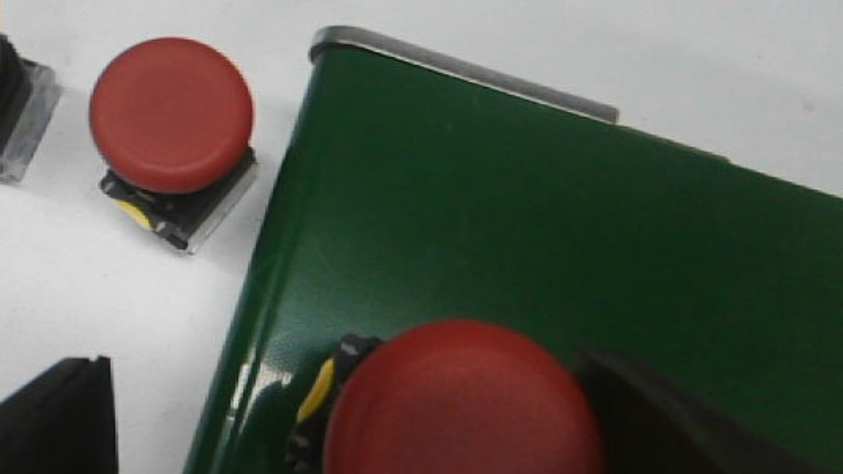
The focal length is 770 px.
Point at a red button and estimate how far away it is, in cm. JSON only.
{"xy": [466, 466], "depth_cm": 10.1}
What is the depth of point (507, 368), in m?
0.101
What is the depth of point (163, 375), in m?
0.242
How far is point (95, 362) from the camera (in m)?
0.108
